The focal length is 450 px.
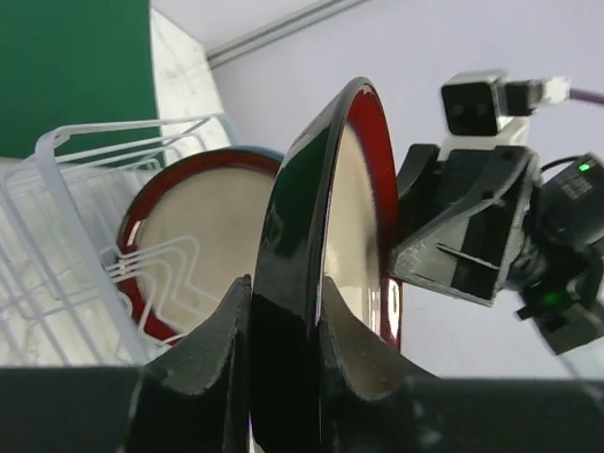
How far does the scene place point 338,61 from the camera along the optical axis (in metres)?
0.894

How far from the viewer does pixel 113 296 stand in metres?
0.225

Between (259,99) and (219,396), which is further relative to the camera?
(259,99)

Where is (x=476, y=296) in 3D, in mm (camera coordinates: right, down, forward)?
(103, 41, 268)

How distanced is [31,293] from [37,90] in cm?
16.7

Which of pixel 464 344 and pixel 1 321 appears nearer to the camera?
pixel 1 321

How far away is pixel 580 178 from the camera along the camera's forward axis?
326mm

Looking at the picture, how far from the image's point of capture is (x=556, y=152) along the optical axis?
2.714 feet

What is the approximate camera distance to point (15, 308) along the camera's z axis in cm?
29.9

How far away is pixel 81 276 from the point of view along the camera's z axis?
0.367 meters

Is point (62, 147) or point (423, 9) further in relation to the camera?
point (423, 9)

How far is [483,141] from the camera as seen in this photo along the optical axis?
32.0 cm

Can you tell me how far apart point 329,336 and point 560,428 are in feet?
0.210

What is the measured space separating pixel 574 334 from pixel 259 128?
71.0 cm

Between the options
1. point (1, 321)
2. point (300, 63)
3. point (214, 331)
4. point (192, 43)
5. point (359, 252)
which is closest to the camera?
point (214, 331)

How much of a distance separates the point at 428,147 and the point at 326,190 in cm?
22.9

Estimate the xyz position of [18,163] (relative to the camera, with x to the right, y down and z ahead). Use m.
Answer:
(-0.219, -0.049, 0.340)

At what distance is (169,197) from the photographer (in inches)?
15.59

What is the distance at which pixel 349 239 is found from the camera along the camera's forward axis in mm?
221

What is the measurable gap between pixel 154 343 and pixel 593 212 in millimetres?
372

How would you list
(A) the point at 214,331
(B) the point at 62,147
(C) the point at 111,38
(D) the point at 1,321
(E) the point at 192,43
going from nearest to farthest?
(A) the point at 214,331 → (D) the point at 1,321 → (B) the point at 62,147 → (C) the point at 111,38 → (E) the point at 192,43

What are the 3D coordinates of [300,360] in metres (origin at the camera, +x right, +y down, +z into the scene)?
(0.000, 0.030, 0.102)

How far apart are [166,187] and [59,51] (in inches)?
6.00
